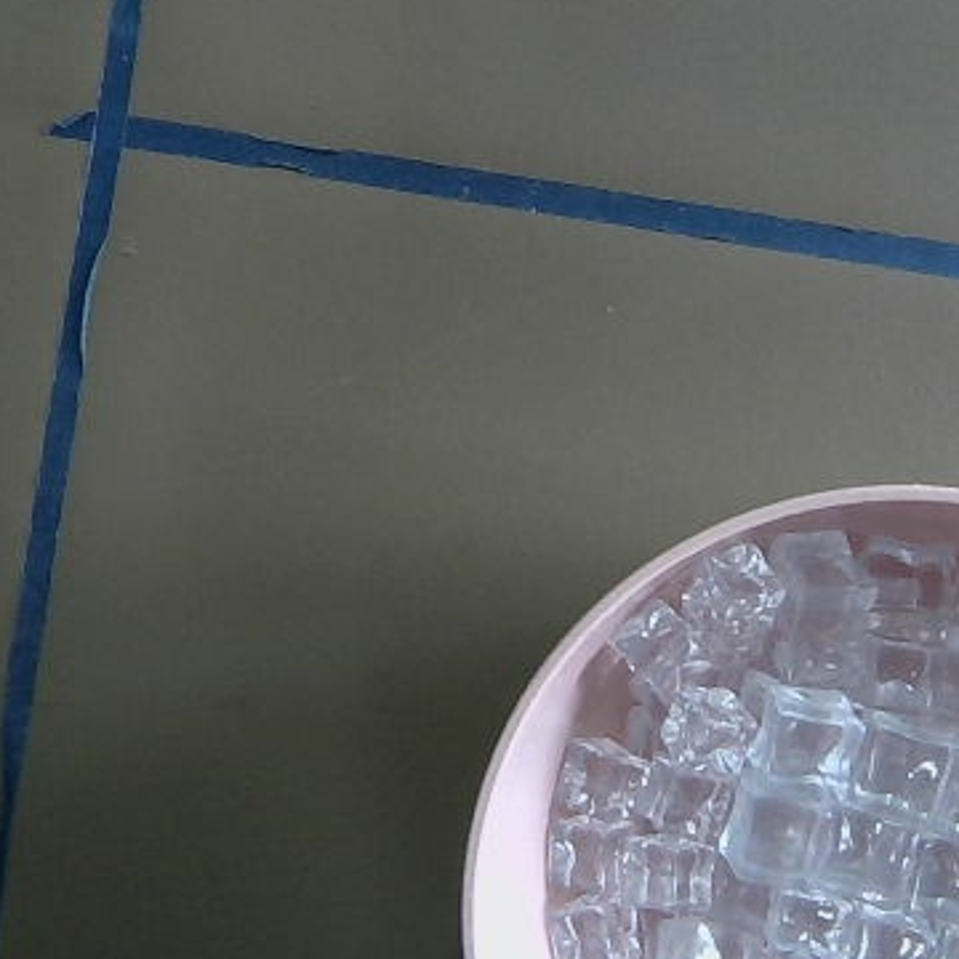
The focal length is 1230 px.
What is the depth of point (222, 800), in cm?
39.1
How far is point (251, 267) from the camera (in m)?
0.39
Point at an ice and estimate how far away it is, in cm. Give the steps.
Position in the image: (595, 936)
Endpoints: (553, 943), (637, 932)
Apparent size = sqrt((637 - 553)^2 + (943 - 932)^2) = 85 px
Physical size: about 2.3 cm
Depth = focal length * physical size / apparent size = 1230 * 2.3 / 85 = 33.3 cm
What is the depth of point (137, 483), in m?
0.39
